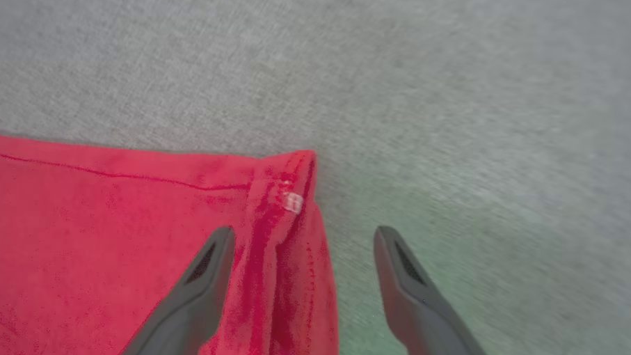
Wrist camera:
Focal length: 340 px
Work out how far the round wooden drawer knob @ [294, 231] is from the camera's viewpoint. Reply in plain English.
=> This photo doesn't show any round wooden drawer knob.
Where in the image can you see a small white tag?
=> [291, 203]
Tell me the distance from the viewpoint to the point at [19, 263]. Reply in plain English.
=> Around 0.126 metres.
Find the garment and give the pixel.
=> [59, 262]
Between the point at [1, 33] and the point at [340, 81], what's the distance? Reply in plain English.
=> 0.160 metres
